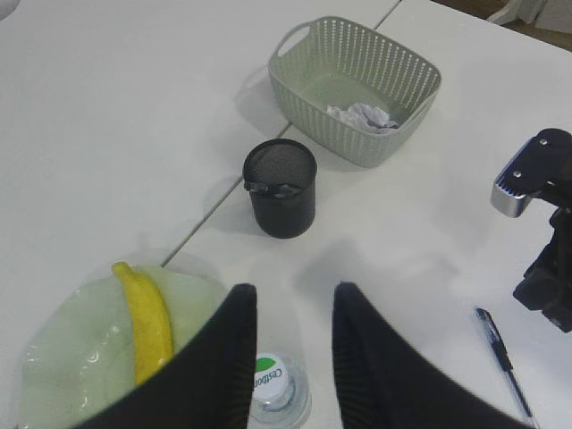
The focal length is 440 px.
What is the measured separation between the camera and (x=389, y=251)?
21.48 inches

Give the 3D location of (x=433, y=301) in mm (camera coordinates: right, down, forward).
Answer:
(171, 119, 512)

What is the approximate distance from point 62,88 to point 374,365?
0.77 metres

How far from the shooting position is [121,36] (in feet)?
2.53

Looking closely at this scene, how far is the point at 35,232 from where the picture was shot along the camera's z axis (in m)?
0.59

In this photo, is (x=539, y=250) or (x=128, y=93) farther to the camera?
(x=128, y=93)

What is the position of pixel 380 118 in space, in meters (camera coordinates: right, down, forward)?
(0.123, -0.106, 0.578)

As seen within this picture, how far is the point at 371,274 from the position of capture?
532mm

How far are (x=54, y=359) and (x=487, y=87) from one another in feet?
2.21

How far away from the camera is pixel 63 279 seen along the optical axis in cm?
55.3

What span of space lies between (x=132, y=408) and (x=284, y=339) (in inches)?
17.83

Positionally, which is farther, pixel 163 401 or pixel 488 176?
pixel 488 176

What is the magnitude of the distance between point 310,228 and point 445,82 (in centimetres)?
32.3

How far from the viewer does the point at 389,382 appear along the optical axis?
0.240ft

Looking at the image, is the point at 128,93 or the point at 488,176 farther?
the point at 128,93

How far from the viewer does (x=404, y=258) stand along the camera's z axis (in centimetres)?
54.0

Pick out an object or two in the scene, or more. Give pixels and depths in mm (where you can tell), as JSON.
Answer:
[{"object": "water bottle", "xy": [273, 387]}, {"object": "basket", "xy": [357, 88], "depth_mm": 678}]

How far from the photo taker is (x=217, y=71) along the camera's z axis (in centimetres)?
71.8
